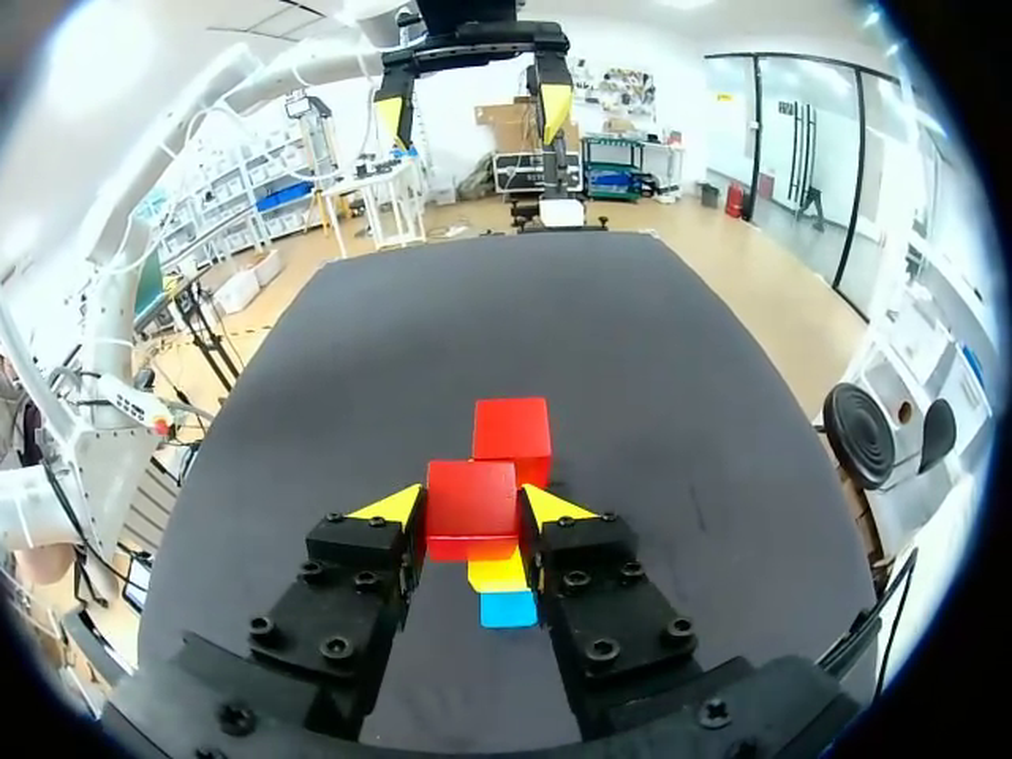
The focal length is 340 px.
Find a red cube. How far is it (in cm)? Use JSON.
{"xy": [511, 426], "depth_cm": 13.3}
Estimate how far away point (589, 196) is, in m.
3.33
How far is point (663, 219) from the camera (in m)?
2.82
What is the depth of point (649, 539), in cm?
18.8
